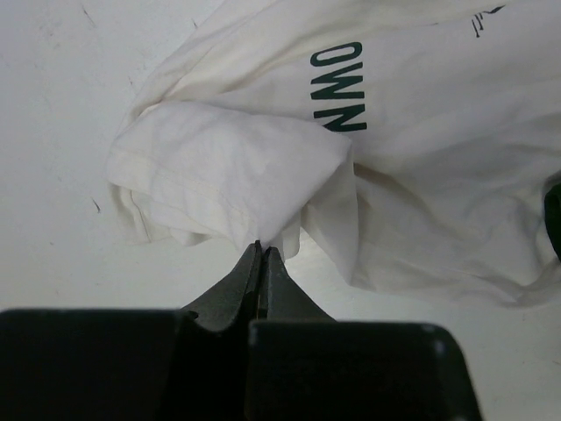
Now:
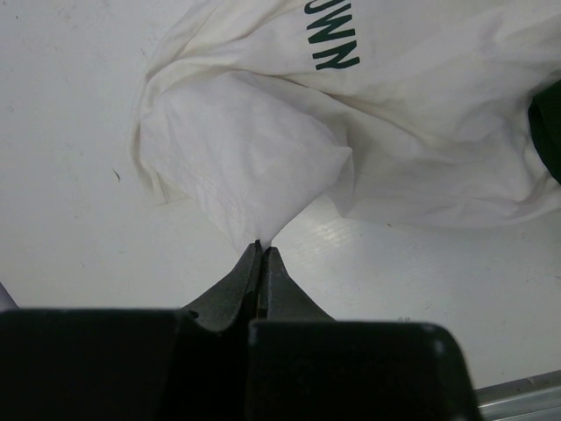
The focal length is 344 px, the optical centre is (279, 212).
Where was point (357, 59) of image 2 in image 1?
[363, 124]
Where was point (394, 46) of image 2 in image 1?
[406, 117]
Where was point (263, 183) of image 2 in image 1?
moved
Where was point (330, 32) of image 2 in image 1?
[336, 91]
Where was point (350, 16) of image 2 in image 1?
[360, 77]
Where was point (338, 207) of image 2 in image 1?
[331, 268]
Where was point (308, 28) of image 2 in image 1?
[312, 82]
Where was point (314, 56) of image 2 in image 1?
[315, 114]
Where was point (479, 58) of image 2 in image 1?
[498, 139]
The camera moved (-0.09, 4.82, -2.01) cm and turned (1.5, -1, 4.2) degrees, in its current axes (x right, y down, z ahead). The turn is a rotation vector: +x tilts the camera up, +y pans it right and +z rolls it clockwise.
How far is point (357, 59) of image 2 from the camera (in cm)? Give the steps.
Same point in image 1: (363, 124)
Lens distortion: small
Corrected for the turn = (363, 124) rotated by (-1.5, 1, -4.2) degrees = (362, 127)
Disparity in y = 127 - 59 = 68 px
Pixels from centre = 127 - 212 = -85 px
Depth = (focal length * move down - pixels from centre * move ahead) / disparity = (344 * 4.82 - (-85) * (-2.01)) / 68 = (1658.08 - 170.85) / 68 = 1487.23 / 68 = 21.9 cm
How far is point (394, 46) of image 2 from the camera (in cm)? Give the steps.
Same point in image 1: (406, 117)
Lens distortion: small
Corrected for the turn = (406, 117) rotated by (-1.5, 1, -4.2) degrees = (405, 117)
Disparity in y = 117 - 46 = 71 px
Pixels from centre = 117 - 212 = -95 px
Depth = (focal length * move down - pixels from centre * move ahead) / disparity = (344 * 4.82 - (-95) * (-2.01)) / 71 = (1658.08 - 190.95) / 71 = 1467.13 / 71 = 20.7 cm
